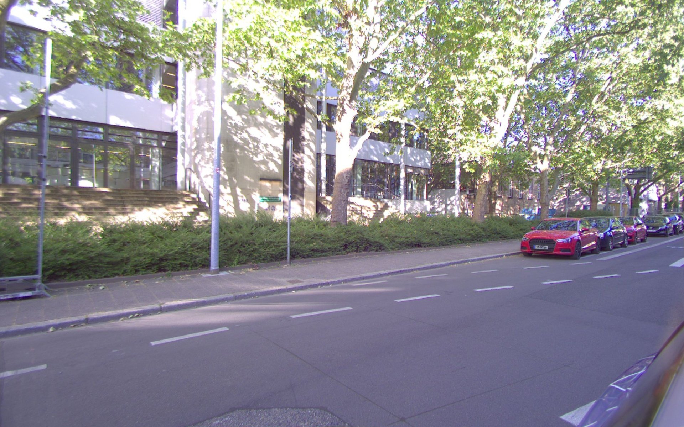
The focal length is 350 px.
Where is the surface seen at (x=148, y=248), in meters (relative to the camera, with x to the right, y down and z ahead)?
(-4.10, 0.82, 7.69)

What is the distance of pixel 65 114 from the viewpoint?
1659 cm

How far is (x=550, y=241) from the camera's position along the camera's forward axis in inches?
479

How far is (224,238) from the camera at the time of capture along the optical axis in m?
9.14

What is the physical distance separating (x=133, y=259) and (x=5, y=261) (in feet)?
6.30

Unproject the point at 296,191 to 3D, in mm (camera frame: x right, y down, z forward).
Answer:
(-2203, -946, 19148)

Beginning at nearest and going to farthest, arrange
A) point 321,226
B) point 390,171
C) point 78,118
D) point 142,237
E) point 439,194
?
point 142,237, point 321,226, point 78,118, point 390,171, point 439,194

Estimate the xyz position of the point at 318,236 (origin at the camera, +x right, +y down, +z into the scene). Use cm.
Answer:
(-56, 79, 1067)

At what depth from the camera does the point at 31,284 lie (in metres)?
5.68

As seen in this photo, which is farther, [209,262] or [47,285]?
[209,262]

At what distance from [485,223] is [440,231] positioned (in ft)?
11.7

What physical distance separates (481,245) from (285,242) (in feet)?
30.5

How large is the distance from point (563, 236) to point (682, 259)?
381cm

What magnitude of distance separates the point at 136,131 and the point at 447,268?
2147 centimetres

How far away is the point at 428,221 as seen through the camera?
15.4 m

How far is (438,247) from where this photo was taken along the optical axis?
13.8 metres

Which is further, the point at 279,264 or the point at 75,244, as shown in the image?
the point at 279,264

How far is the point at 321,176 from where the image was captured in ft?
70.5

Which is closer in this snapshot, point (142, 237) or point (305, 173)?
point (142, 237)

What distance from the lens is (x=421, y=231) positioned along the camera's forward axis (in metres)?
13.6

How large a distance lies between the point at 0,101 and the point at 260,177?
11.3 m

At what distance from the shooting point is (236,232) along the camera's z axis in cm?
924

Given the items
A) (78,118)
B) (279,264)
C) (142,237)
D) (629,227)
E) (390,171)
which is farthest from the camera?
(390,171)
